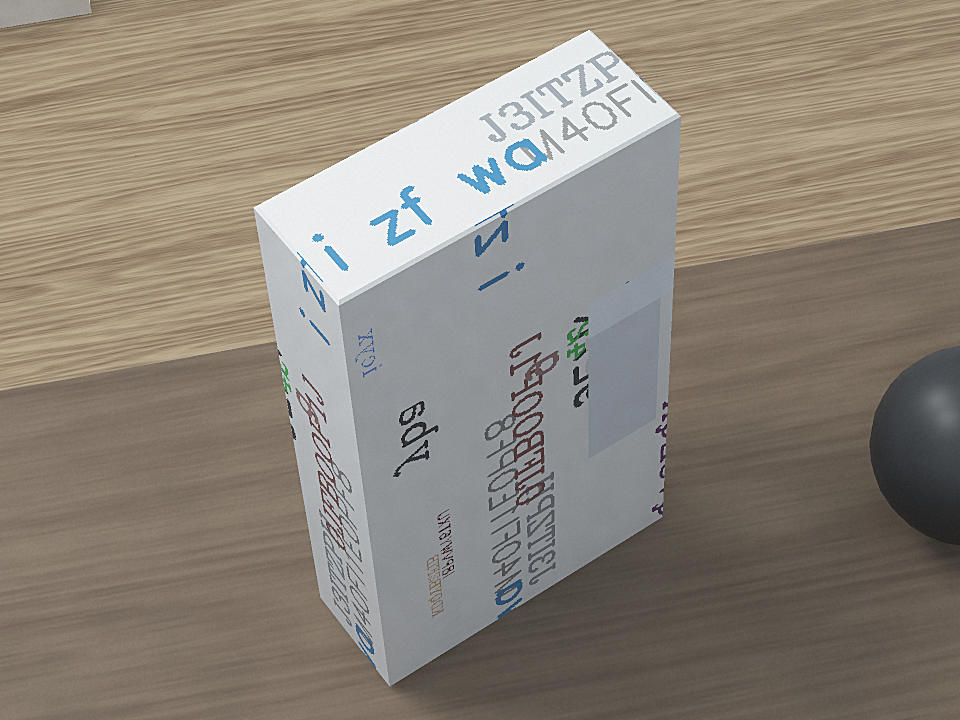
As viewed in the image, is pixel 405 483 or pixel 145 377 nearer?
pixel 405 483

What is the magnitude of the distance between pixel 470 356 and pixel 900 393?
14.8 centimetres

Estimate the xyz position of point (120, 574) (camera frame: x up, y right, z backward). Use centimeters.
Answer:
(-6.2, -10.4, -67.5)

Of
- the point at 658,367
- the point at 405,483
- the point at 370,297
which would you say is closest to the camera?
the point at 370,297

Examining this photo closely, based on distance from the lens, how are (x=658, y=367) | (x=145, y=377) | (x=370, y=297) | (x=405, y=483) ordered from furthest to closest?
(x=145, y=377) > (x=658, y=367) > (x=405, y=483) > (x=370, y=297)

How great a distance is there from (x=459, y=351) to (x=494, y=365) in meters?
0.016

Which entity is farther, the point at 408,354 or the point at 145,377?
the point at 145,377

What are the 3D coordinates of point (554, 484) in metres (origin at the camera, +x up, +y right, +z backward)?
(-0.034, 0.020, -0.627)

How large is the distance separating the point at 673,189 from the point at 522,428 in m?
0.077

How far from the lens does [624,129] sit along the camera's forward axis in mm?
542

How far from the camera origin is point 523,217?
0.534 m

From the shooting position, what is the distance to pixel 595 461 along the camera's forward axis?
0.632 meters

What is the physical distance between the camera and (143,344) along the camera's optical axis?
6.121 ft

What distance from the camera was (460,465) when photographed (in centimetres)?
59.1

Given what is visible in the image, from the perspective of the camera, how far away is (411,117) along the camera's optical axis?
2.008m

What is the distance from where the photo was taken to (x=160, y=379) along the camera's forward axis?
71.8 centimetres

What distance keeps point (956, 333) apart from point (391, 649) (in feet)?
0.687

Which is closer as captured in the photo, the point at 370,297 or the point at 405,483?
the point at 370,297

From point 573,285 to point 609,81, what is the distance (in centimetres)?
5.1

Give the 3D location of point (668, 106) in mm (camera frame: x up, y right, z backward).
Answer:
(60, 44, -546)

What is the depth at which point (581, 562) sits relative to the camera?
66.8cm

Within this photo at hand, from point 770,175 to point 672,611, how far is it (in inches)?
52.15

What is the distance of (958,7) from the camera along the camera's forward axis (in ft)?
6.776
